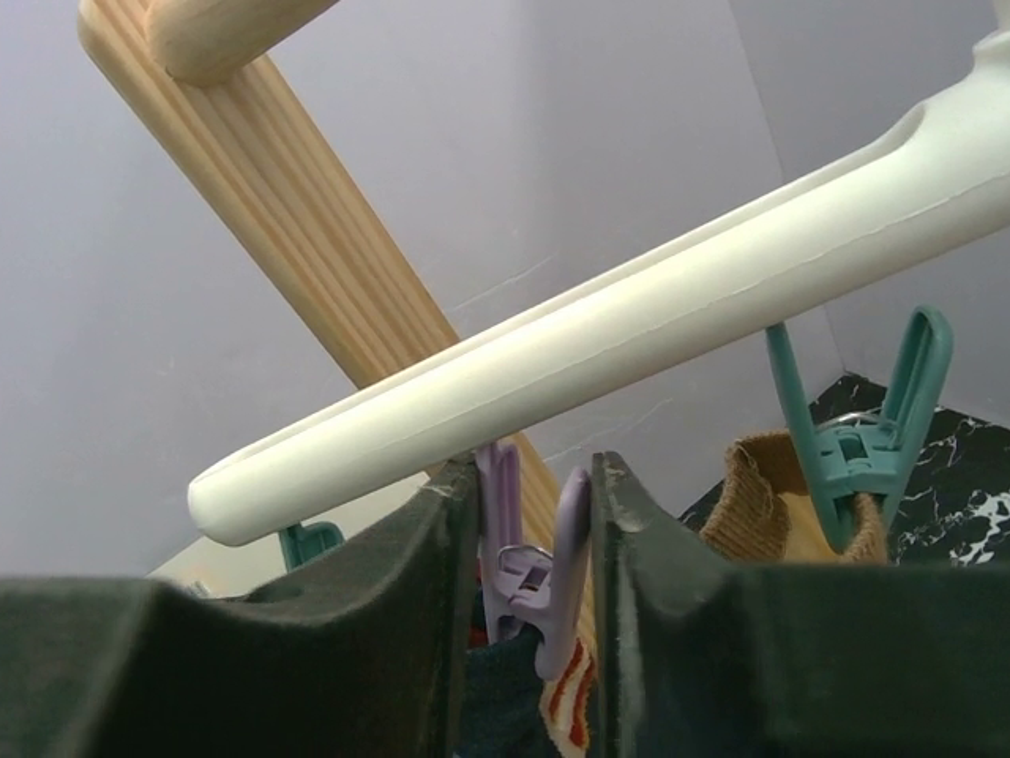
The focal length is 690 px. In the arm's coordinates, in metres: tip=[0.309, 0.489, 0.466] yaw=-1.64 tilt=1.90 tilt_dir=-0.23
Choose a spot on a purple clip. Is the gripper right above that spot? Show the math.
Purple clip: pixel (529, 580)
Going straight down, the gripper lands at: (535, 467)
Error right in the image ~ -0.011 m
Error up in the image ~ -0.010 m
Image right, in the arm's axes = (cos(yaw), sin(yaw)) = (cos(-1.64), sin(-1.64)) = (-0.069, -0.998)
Image up, in the arm's axes = (-sin(yaw), cos(yaw)) = (0.998, -0.069)
Move = error right * image right + error up * image up = -0.011 * (-0.069, -0.998) + (-0.010) * (0.998, -0.069) = (-0.009, 0.012) m
New position = tip + move = (0.309, 0.489) + (-0.009, 0.012) = (0.300, 0.501) m
Distance to move = sqrt((-0.009)**2 + 0.012**2) = 0.015 m
Lined up (within 0.02 m)? 0.015 < 0.02, so yes
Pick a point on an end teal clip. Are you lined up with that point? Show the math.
End teal clip: pixel (856, 450)
Going straight down, the gripper lands at: (535, 467)
Error right in the image ~ 0.065 m
Error up in the image ~ 0.002 m
Image right, in the arm's axes = (cos(yaw), sin(yaw)) = (cos(-1.64), sin(-1.64)) = (-0.069, -0.998)
Image up, in the arm's axes = (-sin(yaw), cos(yaw)) = (0.998, -0.069)
Move = error right * image right + error up * image up = 0.065 * (-0.069, -0.998) + 0.002 * (0.998, -0.069) = (-0.002, -0.065) m
New position = tip + move = (0.309, 0.489) + (-0.002, -0.065) = (0.307, 0.424) m
Distance to move = sqrt((-0.002)**2 + (-0.065)**2) = 0.065 m
Lined up (within 0.02 m)? 0.065 >= 0.02, so no
